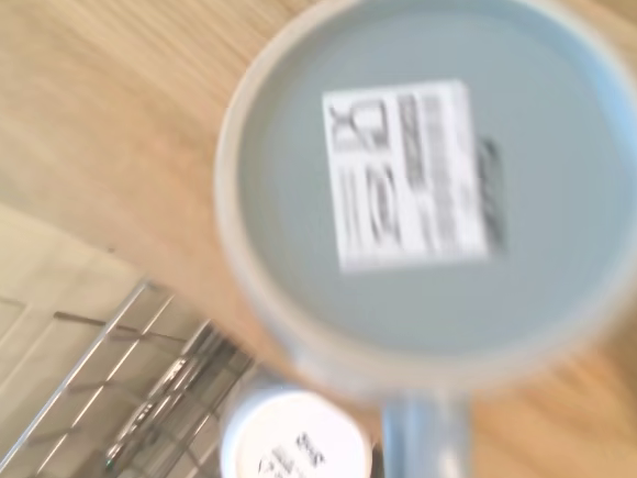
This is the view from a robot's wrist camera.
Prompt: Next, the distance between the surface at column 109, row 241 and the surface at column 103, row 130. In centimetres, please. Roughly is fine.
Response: The surface at column 109, row 241 and the surface at column 103, row 130 are 4cm apart.

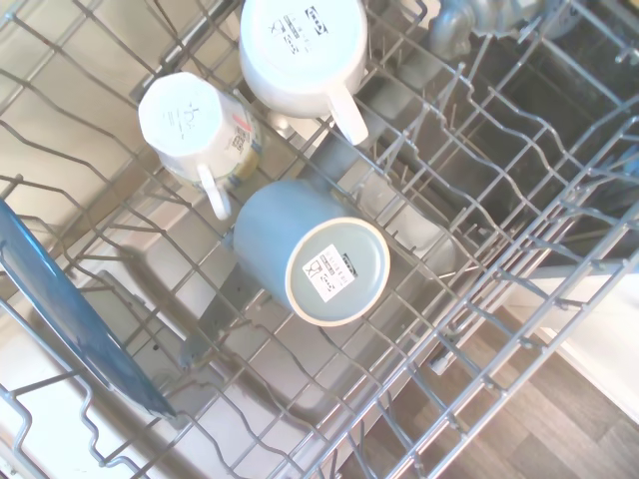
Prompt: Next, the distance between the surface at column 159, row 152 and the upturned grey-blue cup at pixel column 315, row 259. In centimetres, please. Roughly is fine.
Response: The surface at column 159, row 152 and the upturned grey-blue cup at pixel column 315, row 259 are 14cm apart.

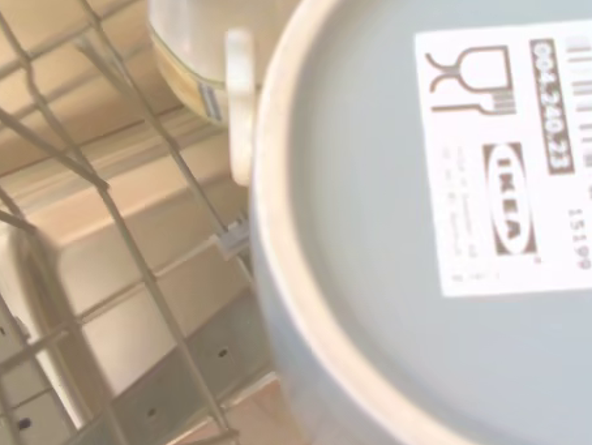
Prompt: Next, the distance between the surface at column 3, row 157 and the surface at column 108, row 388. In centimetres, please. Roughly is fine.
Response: The surface at column 3, row 157 and the surface at column 108, row 388 are 18cm apart.

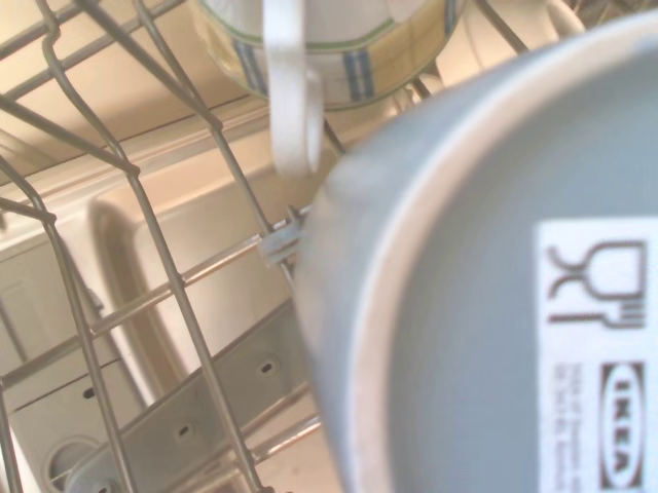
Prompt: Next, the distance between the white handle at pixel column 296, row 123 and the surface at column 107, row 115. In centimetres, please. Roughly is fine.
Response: The white handle at pixel column 296, row 123 and the surface at column 107, row 115 are 35cm apart.

